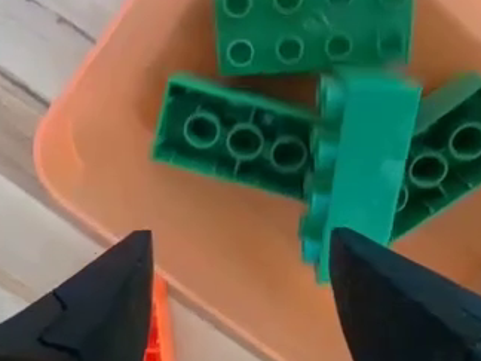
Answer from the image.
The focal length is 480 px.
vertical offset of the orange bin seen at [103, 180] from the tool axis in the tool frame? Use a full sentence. The up/down offset of the orange bin seen at [103, 180] from the tool axis, in the end effector's frame, is 2.4 cm down.
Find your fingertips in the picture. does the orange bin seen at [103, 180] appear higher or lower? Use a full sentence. In the picture, the orange bin seen at [103, 180] appears higher than the fingertips.
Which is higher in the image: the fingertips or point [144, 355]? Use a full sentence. In the image, the fingertips appear higher than point [144, 355].
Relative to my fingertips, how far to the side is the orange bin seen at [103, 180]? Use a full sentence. The left/right gap between the gripper fingers and the orange bin seen at [103, 180] measures 5.3 cm left.
